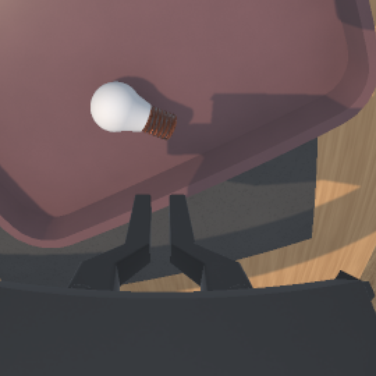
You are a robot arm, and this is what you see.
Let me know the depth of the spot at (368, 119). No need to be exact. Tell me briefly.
Approximately 195 mm.
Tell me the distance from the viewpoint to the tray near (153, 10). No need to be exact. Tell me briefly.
About 134 mm from the camera.
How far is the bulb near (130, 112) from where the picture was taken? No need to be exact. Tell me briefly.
144 mm or so.
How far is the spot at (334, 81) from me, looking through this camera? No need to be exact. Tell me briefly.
The depth is 170 mm.
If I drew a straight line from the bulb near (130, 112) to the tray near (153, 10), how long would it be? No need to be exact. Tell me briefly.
approx 47 mm
